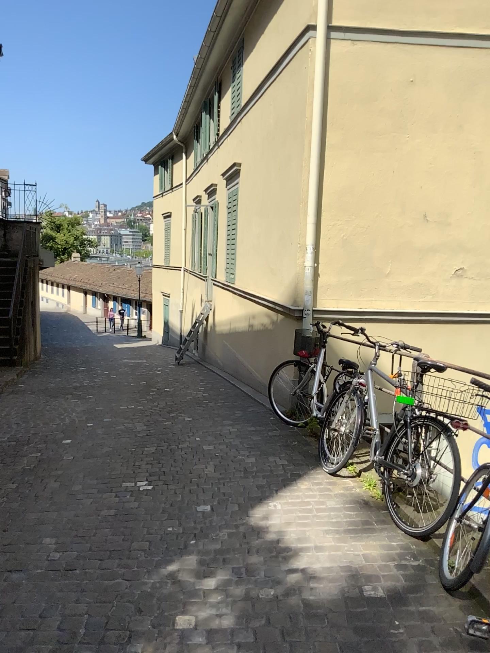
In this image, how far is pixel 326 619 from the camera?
2.36 m

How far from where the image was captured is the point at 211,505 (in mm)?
3613

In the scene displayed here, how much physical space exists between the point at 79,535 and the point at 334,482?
182 cm

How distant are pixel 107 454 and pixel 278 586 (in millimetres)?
2489

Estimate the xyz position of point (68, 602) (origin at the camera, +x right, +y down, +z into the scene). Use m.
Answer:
(-0.82, 1.29, 2.53)

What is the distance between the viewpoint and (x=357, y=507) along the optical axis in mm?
3553

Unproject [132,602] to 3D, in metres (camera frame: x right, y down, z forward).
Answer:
(-0.53, 1.29, 2.52)

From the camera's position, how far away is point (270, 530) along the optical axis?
3234mm

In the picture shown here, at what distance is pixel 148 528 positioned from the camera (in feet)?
10.7

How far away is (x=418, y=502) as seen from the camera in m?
3.52

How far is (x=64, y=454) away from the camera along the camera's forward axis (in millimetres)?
4680

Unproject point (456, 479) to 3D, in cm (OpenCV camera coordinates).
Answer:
(116, 85, 298)

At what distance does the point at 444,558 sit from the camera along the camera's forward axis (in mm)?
2787

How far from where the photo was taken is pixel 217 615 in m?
2.41
